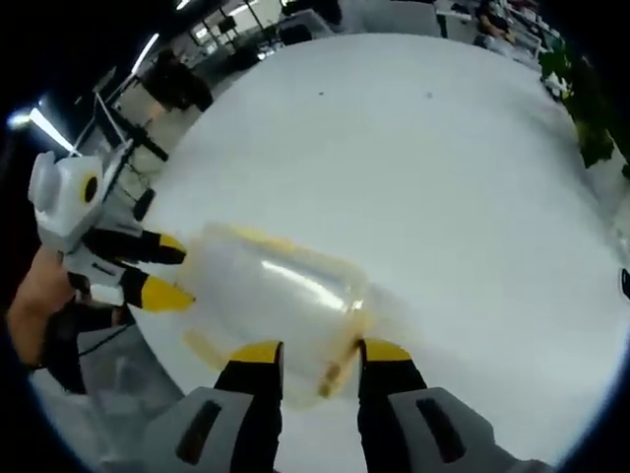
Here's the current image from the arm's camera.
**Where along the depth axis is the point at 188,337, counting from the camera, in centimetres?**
Roughly 24.3 cm

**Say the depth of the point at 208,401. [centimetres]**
Roughly 4.4 cm

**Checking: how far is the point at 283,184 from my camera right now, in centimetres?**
Roughly 28.3 cm

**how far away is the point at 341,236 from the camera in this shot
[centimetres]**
Roughly 22.6 cm

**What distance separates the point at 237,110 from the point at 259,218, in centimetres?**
Roughly 40.0 cm

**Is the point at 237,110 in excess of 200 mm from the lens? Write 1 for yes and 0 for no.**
1

